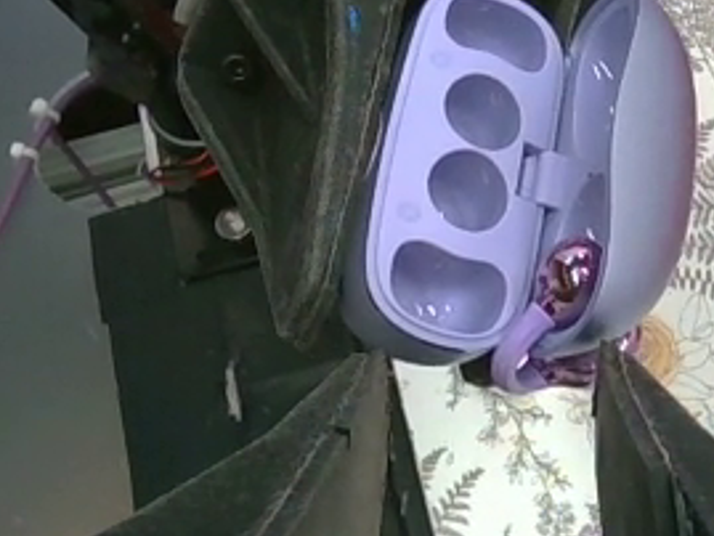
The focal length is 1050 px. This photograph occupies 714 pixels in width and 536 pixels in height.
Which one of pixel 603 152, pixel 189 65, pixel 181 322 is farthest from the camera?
pixel 181 322

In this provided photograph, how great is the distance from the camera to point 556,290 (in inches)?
5.84

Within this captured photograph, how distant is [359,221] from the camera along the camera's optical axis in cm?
15.9

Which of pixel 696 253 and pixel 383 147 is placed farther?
pixel 696 253

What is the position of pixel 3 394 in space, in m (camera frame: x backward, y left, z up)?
(-0.548, 0.173, -0.062)

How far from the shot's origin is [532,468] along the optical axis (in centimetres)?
47.4

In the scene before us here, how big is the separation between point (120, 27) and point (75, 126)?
0.519ft

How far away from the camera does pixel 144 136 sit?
594 millimetres

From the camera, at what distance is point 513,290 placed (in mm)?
156

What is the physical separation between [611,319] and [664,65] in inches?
1.61

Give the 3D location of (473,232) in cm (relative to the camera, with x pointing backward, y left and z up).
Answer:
(-15.8, -1.8, 0.5)

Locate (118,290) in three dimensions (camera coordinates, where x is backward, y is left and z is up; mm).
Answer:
(-559, 121, -11)

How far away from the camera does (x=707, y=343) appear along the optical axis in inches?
18.97

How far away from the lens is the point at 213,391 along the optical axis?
1.719 feet

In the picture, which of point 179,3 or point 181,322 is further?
point 181,322

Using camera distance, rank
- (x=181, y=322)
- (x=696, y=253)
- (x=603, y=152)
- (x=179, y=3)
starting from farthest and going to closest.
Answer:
(x=181, y=322), (x=696, y=253), (x=179, y=3), (x=603, y=152)

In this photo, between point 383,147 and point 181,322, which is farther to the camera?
point 181,322

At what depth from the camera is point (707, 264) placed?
19.64 inches

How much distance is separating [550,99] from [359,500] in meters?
0.078

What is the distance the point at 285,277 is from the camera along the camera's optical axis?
167 millimetres

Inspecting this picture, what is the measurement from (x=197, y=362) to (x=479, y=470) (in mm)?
151

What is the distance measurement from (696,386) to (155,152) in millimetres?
313
